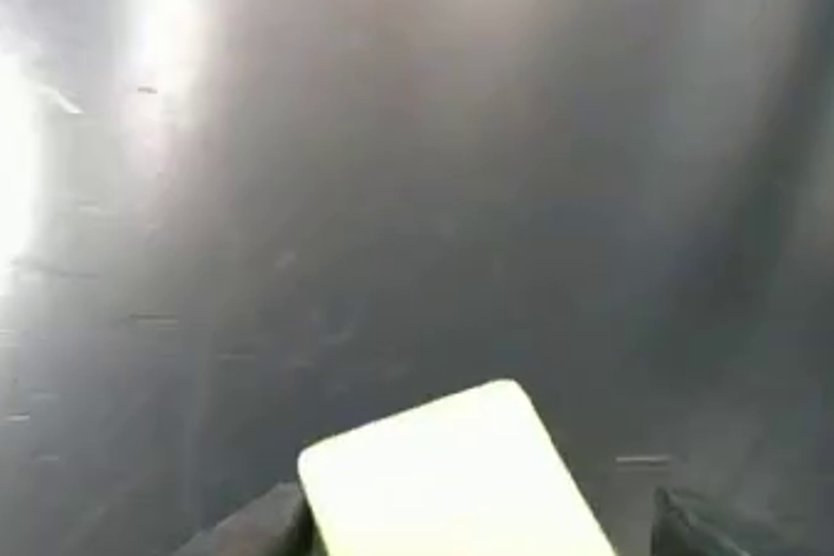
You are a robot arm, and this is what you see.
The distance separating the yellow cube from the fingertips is 0.016 metres.
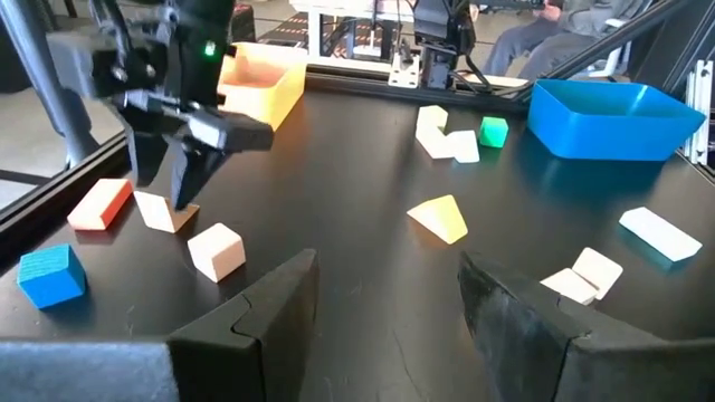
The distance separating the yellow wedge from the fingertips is 0.245 metres.
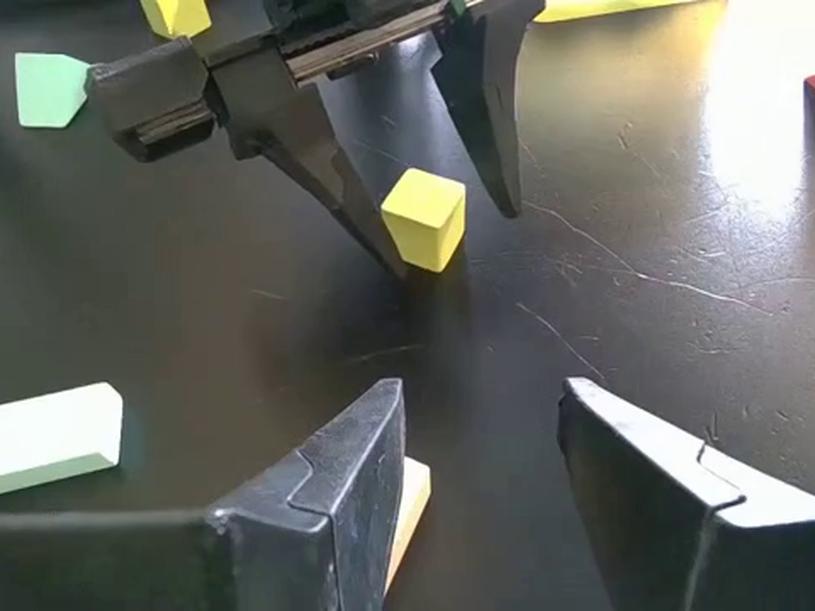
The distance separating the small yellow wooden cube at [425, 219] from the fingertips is 0.139 metres.
